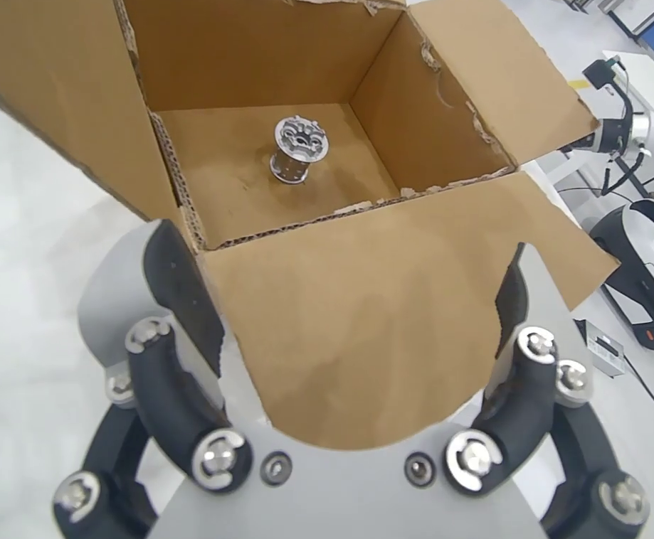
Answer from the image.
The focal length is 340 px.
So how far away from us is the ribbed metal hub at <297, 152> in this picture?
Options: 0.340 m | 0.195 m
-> 0.340 m
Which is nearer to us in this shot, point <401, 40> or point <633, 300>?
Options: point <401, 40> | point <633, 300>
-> point <401, 40>
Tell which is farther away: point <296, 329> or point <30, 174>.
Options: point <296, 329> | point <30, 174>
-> point <30, 174>
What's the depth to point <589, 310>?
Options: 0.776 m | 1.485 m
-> 1.485 m
